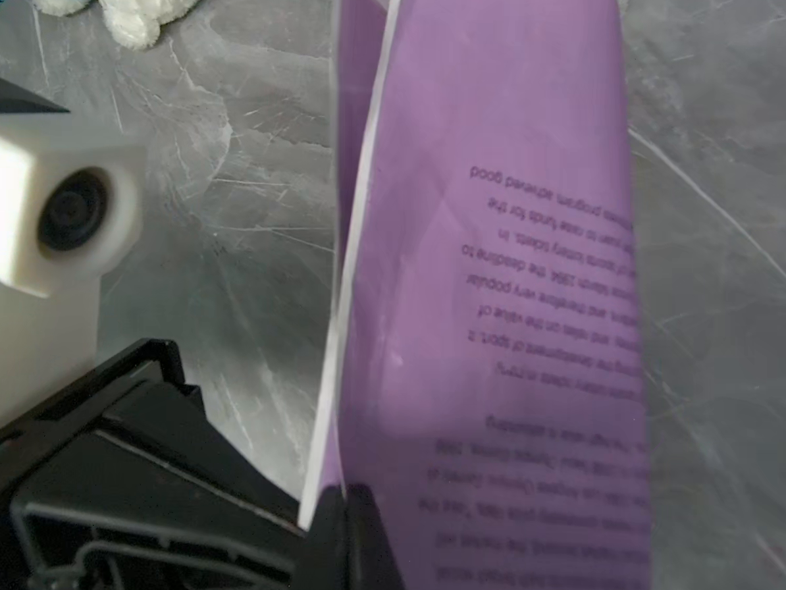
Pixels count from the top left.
Prompt: Tell me how far into the scene the purple sheet at column 492, row 430 sits, measured from the camera. (in metres) Round it. Tell me briefly.
Response: Depth: 0.10 m.

Prompt: Tell me how to nudge the arm so it's aiming right at the purple sheet at column 492, row 430. (in metres) Round it. Answer in a sentence.
Response: It needs 0.04 m right and 0.01 m up.

